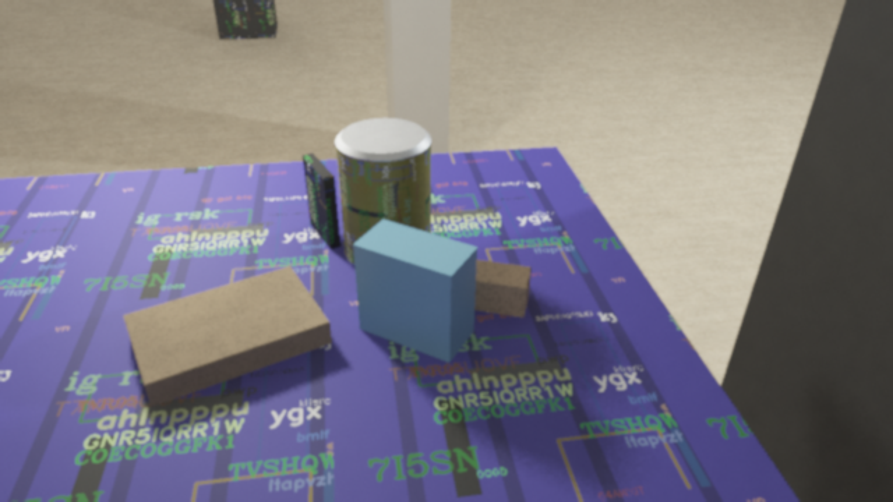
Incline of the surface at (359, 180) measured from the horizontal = 90°
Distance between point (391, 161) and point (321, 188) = 9.1 cm
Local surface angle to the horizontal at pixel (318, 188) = 90°
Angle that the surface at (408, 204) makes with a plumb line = 0°
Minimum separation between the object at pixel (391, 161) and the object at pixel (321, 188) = 0.5 cm
